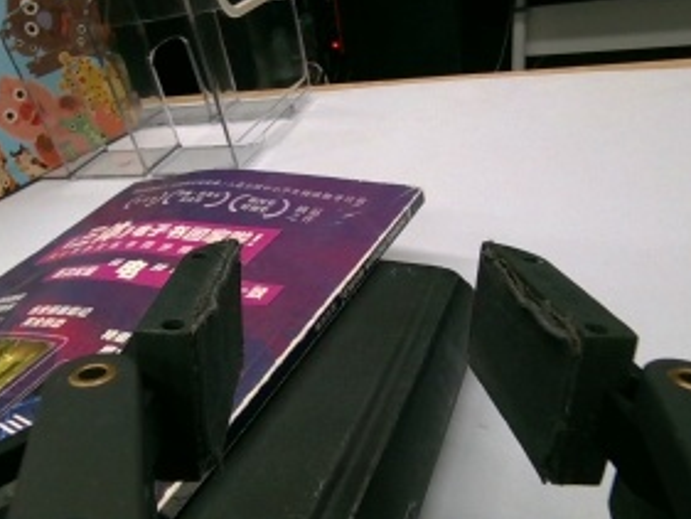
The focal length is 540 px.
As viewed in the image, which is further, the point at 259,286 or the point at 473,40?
the point at 473,40

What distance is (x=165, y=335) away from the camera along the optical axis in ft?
0.24

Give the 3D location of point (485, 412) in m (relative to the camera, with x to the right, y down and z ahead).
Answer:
(0.046, 0.050, 0.178)

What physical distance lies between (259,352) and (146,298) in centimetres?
5.7

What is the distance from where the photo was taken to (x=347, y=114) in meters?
0.42

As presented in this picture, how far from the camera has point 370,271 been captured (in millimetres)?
184

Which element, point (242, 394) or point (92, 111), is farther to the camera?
point (92, 111)

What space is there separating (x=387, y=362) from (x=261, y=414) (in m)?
0.04

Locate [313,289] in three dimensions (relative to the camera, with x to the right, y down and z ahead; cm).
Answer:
(-1.1, 1.0, 17.3)

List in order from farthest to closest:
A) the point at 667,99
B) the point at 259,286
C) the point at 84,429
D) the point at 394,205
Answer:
the point at 667,99 > the point at 394,205 > the point at 259,286 > the point at 84,429

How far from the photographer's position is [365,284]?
0.599ft

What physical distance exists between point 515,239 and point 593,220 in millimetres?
39

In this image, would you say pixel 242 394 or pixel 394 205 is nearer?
pixel 242 394

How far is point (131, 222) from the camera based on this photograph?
24.0 centimetres

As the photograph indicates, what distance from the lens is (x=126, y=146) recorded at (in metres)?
0.46

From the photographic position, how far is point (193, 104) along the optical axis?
50.7 centimetres

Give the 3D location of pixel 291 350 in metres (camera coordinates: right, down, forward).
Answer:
(-0.016, 0.026, 0.151)

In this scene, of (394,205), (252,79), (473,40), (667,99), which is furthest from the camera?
(473,40)

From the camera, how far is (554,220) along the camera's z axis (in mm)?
262

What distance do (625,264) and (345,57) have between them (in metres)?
2.01

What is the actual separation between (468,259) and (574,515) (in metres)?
0.12

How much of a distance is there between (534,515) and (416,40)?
1790mm

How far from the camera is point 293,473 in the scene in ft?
0.41
